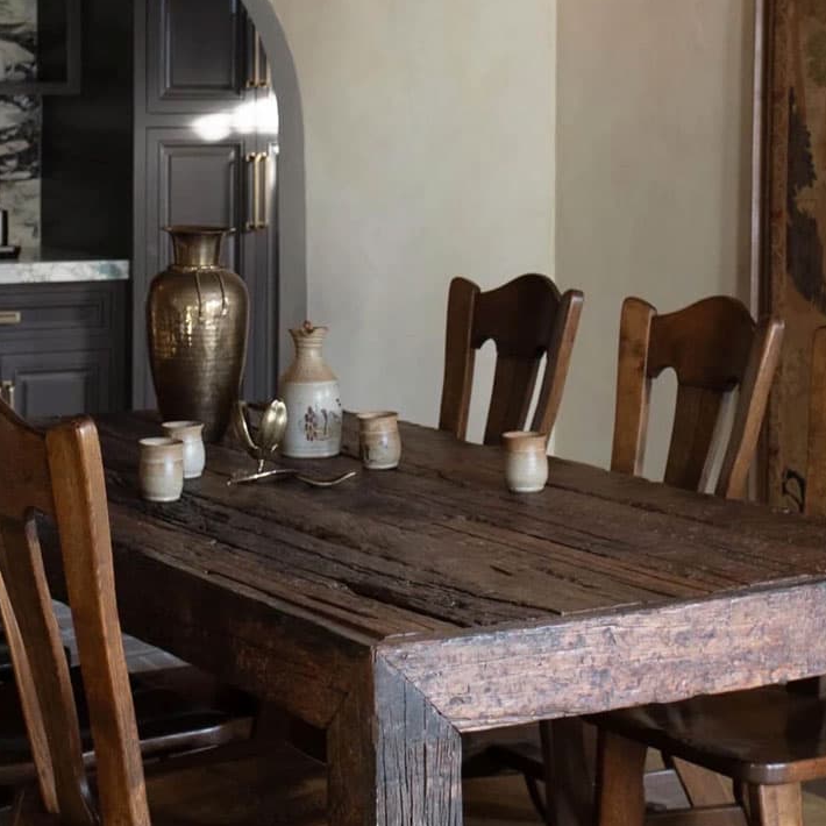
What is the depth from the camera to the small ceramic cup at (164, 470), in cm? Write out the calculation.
Edge pixels: (160, 436), (162, 505)
Physical span across the line of sight ≈ 11.4 cm
Apparent span = √((162 − 160)² + (505 − 436)²) = 69 px
Focal length ≈ 2020 px
Distance = focal length × physical span / apparent span = 2020 × 11.4 / 69 = 333.7 cm
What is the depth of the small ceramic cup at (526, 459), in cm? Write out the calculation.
Edge pixels: (527, 430), (527, 495)
Physical span across the line of sight ≈ 10.9 cm
Apparent span = 495 − 430 = 65 px
Distance = focal length × physical span / apparent span = 2020 × 10.9 / 65 = 338.7 cm
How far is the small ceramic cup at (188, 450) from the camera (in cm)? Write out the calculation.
Edge pixels: (175, 421), (200, 478)
Physical span across the line of sight ≈ 10.9 cm
Apparent span = √((200 − 175)² + (478 − 421)²) = 62 px
Distance = focal length × physical span / apparent span = 2020 × 10.9 / 62 = 355.1 cm
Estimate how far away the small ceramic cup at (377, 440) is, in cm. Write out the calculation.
Edge pixels: (380, 411), (380, 470)
Physical span across the line of sight ≈ 10.7 cm
Apparent span = 470 − 411 = 59 px
Distance = focal length × physical span / apparent span = 2020 × 10.7 / 59 = 366.3 cm
